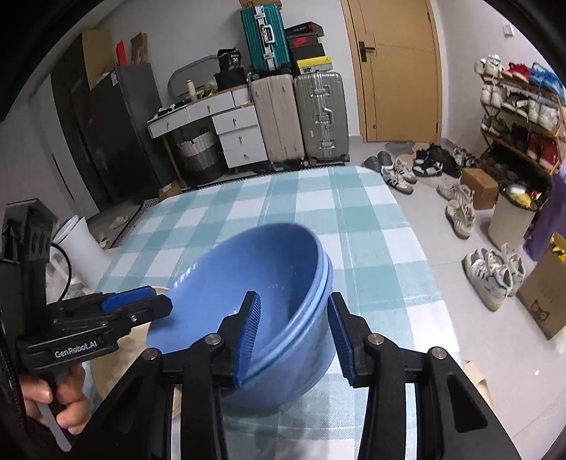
farther from camera: the spot at x=157, y=283 or the spot at x=149, y=124? Tell me briefly.
Answer: The spot at x=149, y=124 is deeper.
Does the spot at x=322, y=108 appear closer to the camera than the spot at x=248, y=222 in this picture? (Y/N)
Answer: N
What is the distance between the camera and the spot at x=196, y=351? Tell me briefly.
Answer: 0.07 meters.
Tell me how far it is between the spot at x=322, y=108 and the spot at x=149, y=124. Tell me briefly.
Answer: Just about 1.65 meters.
Report the depth value at the spot at x=419, y=304. Tell me briefly.
Answer: Its depth is about 0.26 meters.
